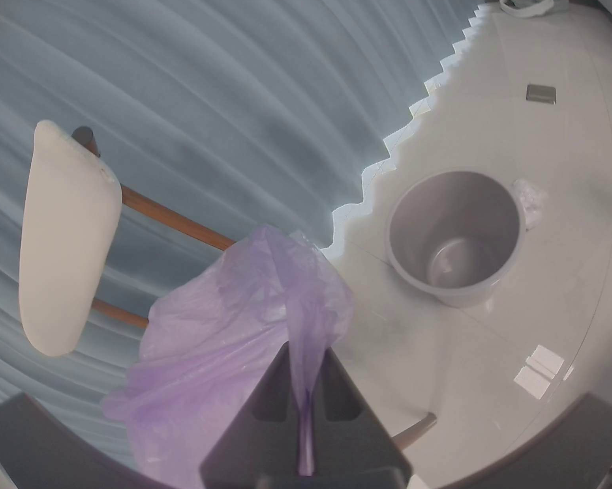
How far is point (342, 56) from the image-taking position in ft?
1.70

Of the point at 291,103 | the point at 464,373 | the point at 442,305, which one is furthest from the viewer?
the point at 291,103

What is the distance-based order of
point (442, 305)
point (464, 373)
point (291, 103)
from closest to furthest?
point (464, 373) → point (442, 305) → point (291, 103)

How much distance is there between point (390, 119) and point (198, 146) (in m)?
0.72

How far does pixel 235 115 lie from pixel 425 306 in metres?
0.71

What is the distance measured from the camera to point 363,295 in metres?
0.59

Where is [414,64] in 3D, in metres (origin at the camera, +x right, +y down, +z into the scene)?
(0.462, -0.748, 0.609)

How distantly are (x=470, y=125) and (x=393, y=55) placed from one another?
1.303 ft

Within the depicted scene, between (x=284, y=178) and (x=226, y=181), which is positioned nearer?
(x=226, y=181)

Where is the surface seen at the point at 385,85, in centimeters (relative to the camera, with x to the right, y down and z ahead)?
(29.8, -57.9, 59.4)

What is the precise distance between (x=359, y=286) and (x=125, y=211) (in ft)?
2.33

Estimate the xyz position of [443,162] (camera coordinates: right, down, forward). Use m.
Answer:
(0.461, -0.268, 0.572)

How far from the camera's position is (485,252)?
398mm

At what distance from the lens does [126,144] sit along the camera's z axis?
377mm

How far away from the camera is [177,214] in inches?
12.41

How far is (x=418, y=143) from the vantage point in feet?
2.23

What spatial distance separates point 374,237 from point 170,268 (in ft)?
2.11

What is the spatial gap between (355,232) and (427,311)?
14.59 inches

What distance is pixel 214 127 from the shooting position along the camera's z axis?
444 millimetres

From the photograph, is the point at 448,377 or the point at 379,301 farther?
the point at 379,301

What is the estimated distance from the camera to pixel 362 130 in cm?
63.8

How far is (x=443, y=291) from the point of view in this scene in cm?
24.9

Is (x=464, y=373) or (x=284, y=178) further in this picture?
(x=284, y=178)
